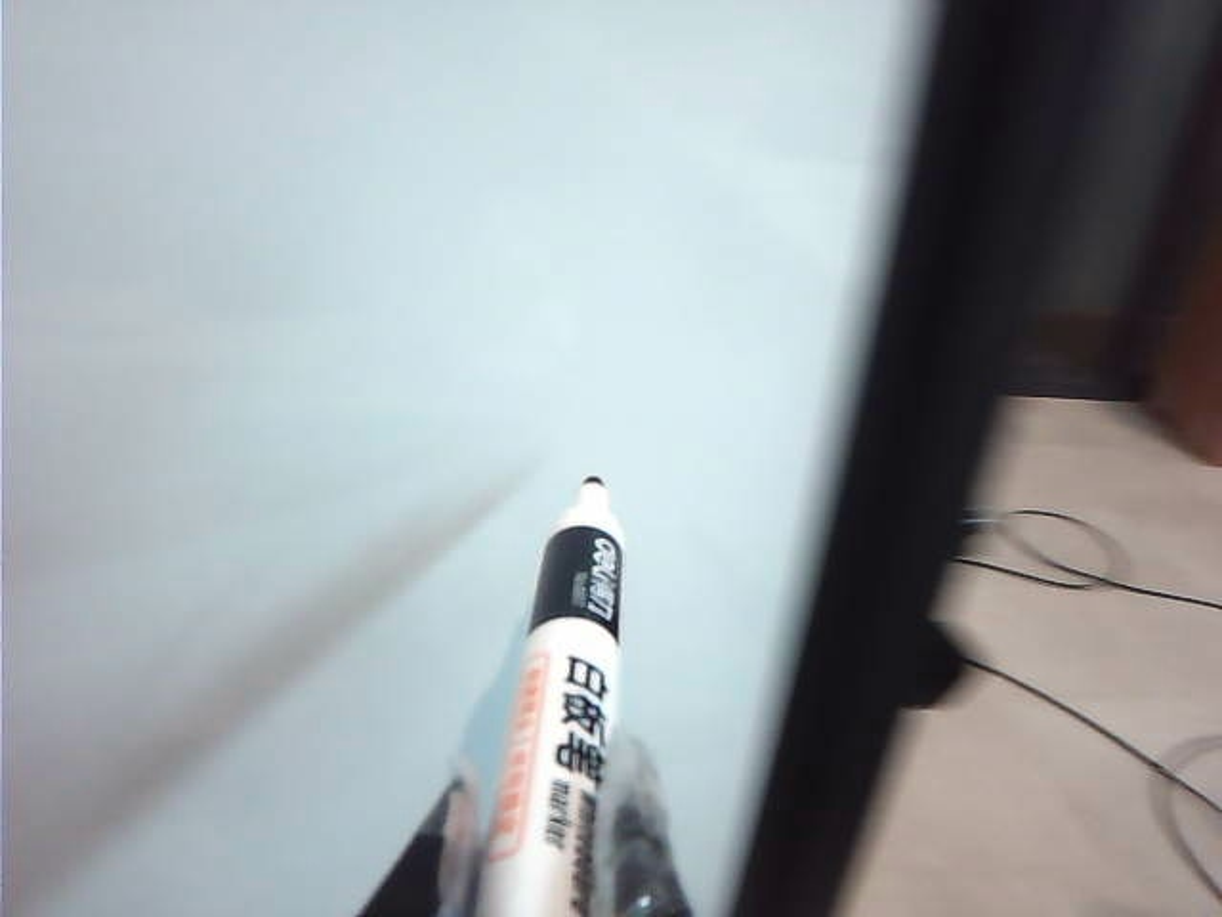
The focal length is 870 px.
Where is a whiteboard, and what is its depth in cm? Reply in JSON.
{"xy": [384, 287], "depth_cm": 18.6}
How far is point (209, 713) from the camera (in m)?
0.240
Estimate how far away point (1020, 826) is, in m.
1.295
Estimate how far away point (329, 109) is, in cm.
16.7
